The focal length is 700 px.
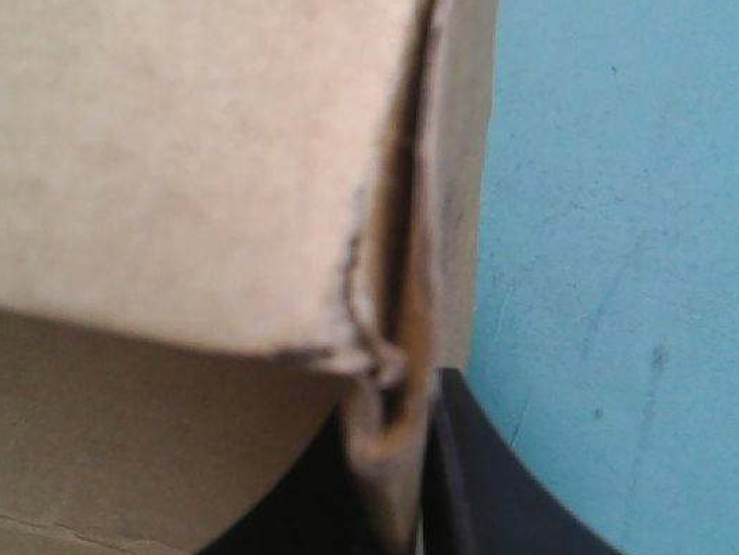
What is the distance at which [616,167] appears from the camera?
338 millimetres

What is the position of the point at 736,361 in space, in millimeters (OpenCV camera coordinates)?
(165, 38, 313)

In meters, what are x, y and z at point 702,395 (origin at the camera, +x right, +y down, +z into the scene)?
(0.149, 0.053, 0.312)

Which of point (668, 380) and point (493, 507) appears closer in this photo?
point (493, 507)

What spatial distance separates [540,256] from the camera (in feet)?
1.10

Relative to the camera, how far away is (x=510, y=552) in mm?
70

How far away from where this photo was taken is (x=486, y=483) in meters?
0.08

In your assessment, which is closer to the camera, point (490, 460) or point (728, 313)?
point (490, 460)

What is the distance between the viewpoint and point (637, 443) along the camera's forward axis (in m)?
0.31

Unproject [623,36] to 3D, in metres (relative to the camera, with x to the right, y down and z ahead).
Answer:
(0.131, -0.124, 0.351)

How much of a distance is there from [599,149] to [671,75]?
2.11 inches

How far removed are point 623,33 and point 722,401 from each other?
187 millimetres

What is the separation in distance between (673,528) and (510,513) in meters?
0.27

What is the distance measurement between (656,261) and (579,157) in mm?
62

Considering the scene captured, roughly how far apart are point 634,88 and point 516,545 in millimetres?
322

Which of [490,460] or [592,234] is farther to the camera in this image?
[592,234]

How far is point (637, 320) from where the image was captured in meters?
0.32

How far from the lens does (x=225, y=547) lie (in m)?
0.07

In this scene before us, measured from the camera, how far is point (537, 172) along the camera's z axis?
343mm

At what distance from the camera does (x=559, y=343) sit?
12.83 inches

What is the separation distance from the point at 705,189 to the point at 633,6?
10.4 cm
